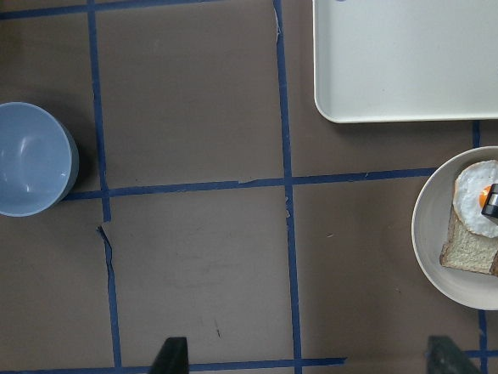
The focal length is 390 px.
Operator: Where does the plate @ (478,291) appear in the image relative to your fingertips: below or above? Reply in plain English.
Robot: In the image, the plate @ (478,291) is above the fingertips.
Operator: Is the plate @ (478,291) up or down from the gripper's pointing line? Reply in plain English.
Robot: Shift down.
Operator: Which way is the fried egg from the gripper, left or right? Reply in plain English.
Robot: That's right.
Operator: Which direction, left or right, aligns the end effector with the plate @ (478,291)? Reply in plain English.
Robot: Pretty sure it's right.
